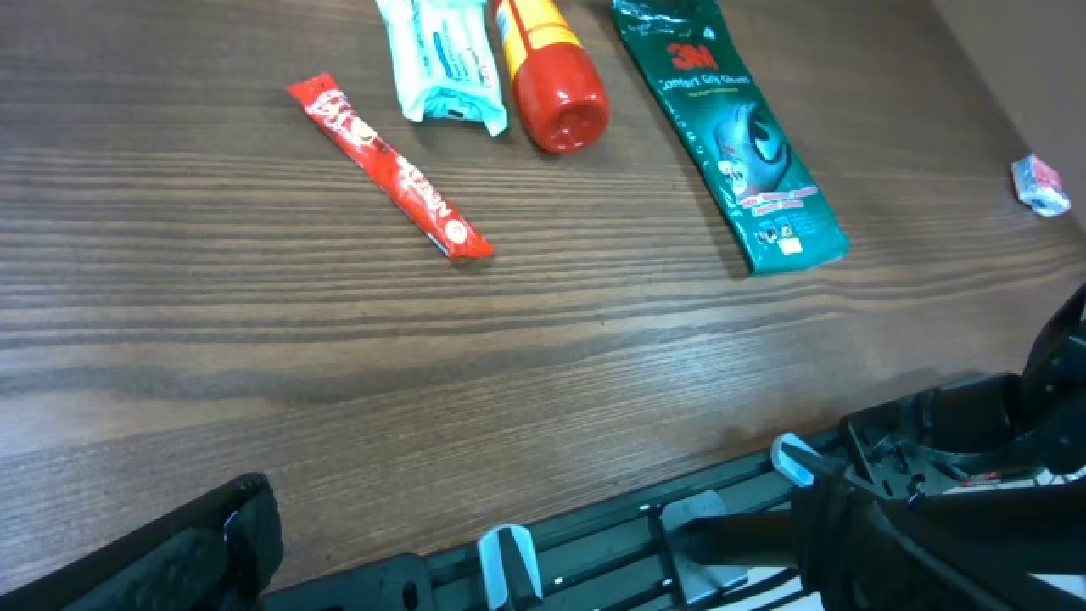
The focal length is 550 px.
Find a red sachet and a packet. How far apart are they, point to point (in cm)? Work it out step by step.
Red sachet: pixel (397, 177), depth ≈ 33.0 cm
Packet: pixel (443, 58), depth ≈ 35.7 cm
Difference in the image plane ≈ 8.7 cm
Depth difference = 35.7 - 33.0 = 2.7 cm
Straight-line distance = √(difference in the image plane² + depth difference²) = √(8.7² + 2.7²) = 9.1 cm
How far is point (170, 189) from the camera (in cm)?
29.0
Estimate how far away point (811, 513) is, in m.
0.094
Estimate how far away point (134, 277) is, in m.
0.267
